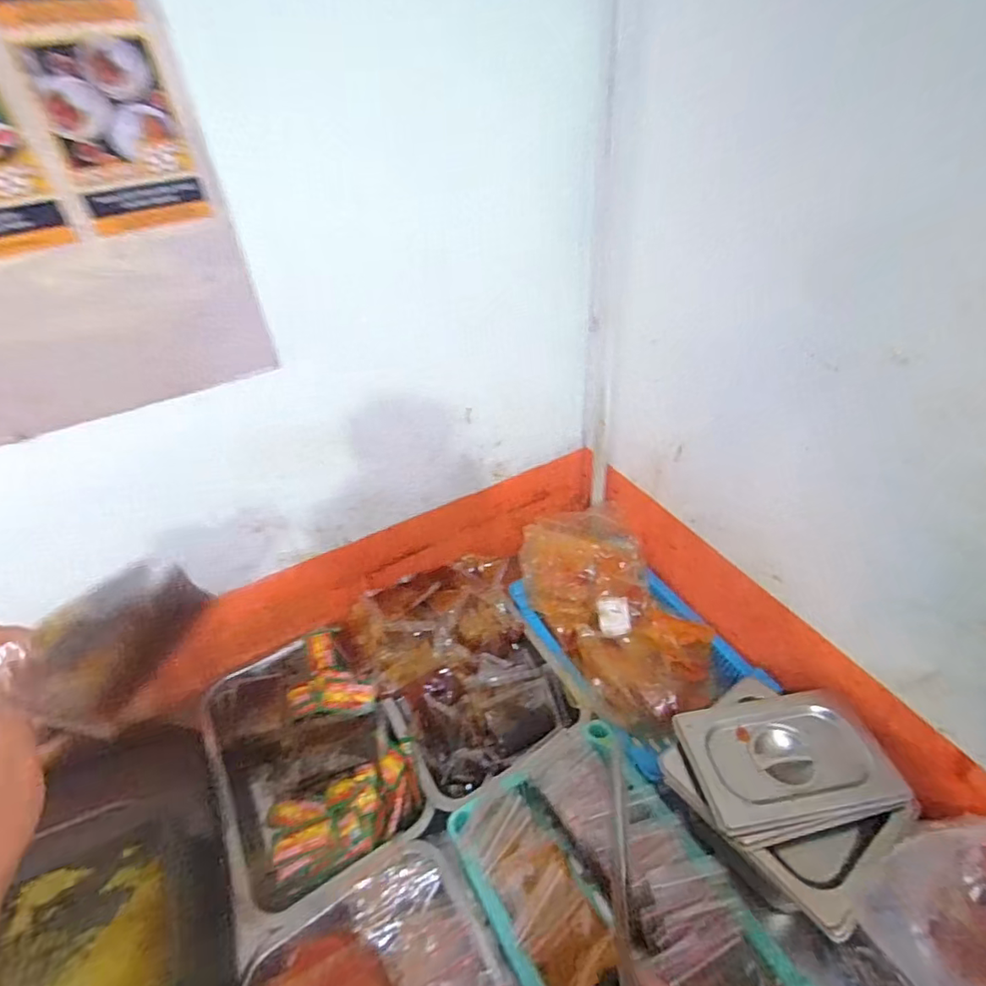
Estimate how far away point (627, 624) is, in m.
0.65
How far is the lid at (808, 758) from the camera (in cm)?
52.1
